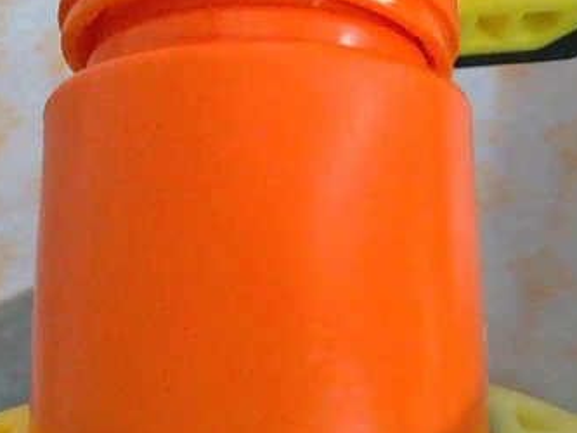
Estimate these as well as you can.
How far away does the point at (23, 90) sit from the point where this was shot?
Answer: 55.8 centimetres
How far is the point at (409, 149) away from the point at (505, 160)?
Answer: 57.6 centimetres
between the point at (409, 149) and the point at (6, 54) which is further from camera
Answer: The point at (6, 54)
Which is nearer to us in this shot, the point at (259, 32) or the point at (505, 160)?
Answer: The point at (259, 32)
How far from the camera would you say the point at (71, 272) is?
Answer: 6.4 centimetres
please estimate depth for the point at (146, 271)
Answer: 6.0 centimetres
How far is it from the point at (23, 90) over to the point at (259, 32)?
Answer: 54.8 centimetres
